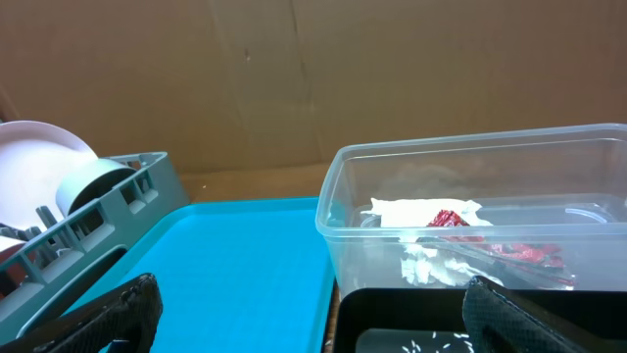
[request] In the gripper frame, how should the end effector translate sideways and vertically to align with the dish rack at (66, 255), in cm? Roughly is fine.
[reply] 30 to the left; 17 down
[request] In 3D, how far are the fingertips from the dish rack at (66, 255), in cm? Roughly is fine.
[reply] 41
